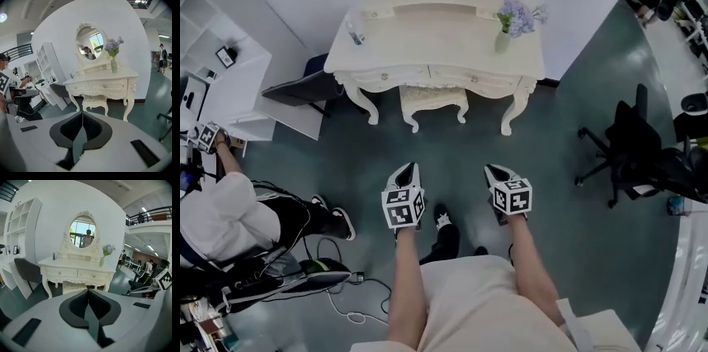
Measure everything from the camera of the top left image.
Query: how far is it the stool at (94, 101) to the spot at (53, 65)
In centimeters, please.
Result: ~128.4 centimeters.
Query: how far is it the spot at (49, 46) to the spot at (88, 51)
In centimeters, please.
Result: ~111.3 centimeters.
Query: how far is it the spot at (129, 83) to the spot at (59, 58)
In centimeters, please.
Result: ~149.5 centimeters.
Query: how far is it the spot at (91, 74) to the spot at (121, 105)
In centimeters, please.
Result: ~86.3 centimeters.
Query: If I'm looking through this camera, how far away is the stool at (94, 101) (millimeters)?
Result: ~684 millimeters.
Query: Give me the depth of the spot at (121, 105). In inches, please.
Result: ~34.3 inches.
